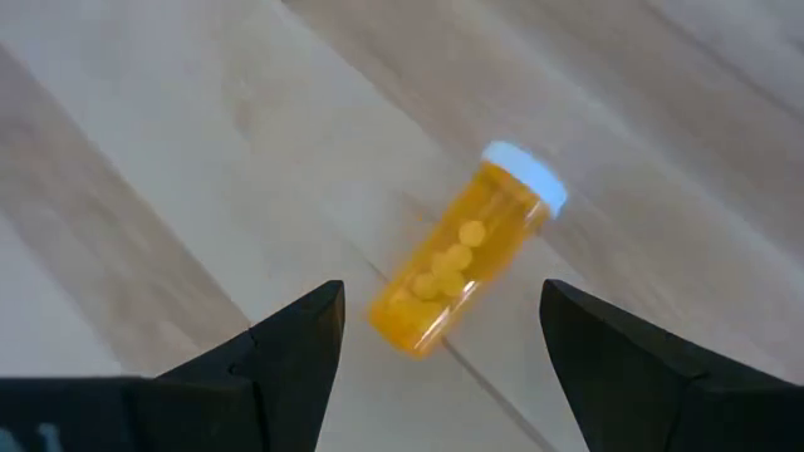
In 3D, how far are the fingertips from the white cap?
41 mm

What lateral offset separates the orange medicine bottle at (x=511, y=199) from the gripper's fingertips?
right by 18 mm

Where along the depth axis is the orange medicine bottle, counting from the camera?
113 mm

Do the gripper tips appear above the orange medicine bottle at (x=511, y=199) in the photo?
no

